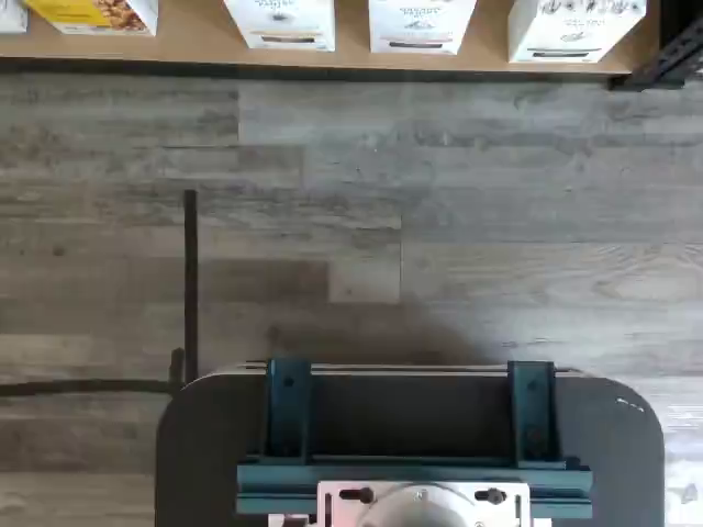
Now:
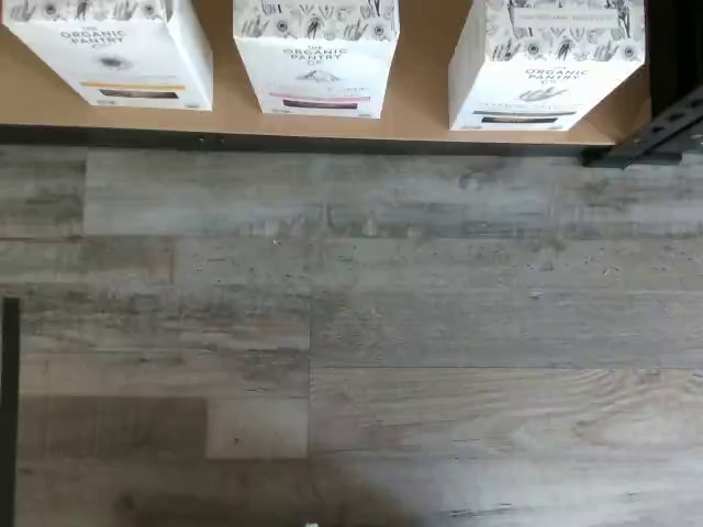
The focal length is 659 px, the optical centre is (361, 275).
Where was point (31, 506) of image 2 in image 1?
[208, 334]
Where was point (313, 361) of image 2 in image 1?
[403, 237]
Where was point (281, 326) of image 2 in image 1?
[380, 211]
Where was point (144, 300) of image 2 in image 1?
[283, 192]
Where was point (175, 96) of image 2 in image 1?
[312, 40]
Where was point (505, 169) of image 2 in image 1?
[549, 93]
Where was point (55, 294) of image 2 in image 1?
[220, 187]
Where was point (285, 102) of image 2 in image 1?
[390, 44]
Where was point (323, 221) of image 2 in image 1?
[411, 134]
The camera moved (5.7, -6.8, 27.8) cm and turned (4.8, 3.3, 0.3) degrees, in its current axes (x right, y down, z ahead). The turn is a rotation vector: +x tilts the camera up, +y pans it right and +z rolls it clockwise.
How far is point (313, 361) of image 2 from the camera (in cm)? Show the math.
In image 1: (403, 237)
Lens distortion: small
With the camera's turn undone = (403, 237) rotated by (-4.8, -3.3, -0.3) degrees = (365, 292)
Disparity in y = 292 - 361 = -69 px
Pixels from centre = 292 - 275 = 17 px
Depth = (focal length * move down - pixels from centre * move ahead) / disparity = (659 * (-6.8) - 17 * 27.8) / (-69) = (-4481.2 - 472.6) / (-69) = -4953.8 / (-69) = 71.8 cm
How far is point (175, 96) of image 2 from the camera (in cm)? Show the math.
In image 1: (312, 40)
Lens distortion: small
With the camera's turn undone = (312, 40) rotated by (-4.8, -3.3, -0.3) degrees = (274, 100)
Disparity in x = 274 - 175 = 99 px
Pixels from centre = 274 - 361 = -87 px
Depth = (focal length * move right - pixels from centre * move ahead) / disparity = (659 * 5.7 - (-87) * 27.8) / 99 = (3756.3 - (-2418.6)) / 99 = 6174.9 / 99 = 62.4 cm
